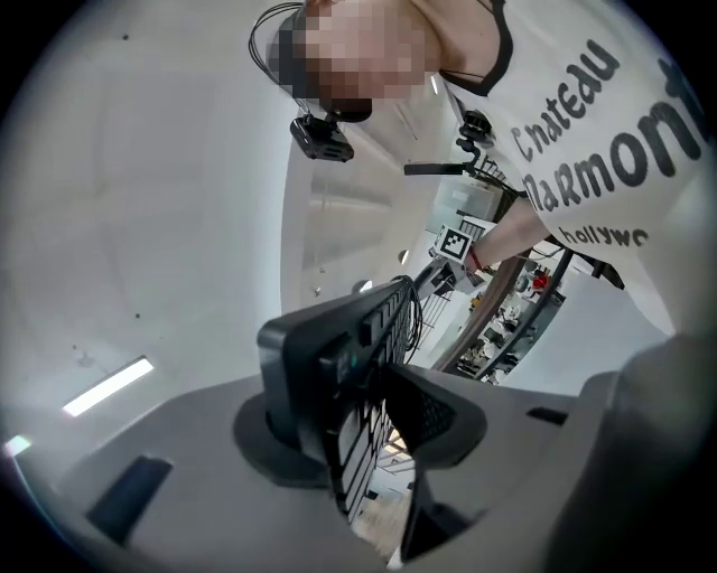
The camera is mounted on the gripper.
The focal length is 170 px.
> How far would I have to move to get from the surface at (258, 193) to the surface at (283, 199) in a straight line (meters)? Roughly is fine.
0.31m
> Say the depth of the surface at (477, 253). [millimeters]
355mm
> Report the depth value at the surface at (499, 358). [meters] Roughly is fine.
0.64m
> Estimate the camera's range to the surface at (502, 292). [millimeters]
566mm
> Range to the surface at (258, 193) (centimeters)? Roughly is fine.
104cm
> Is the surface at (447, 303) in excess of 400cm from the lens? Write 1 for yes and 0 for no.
1
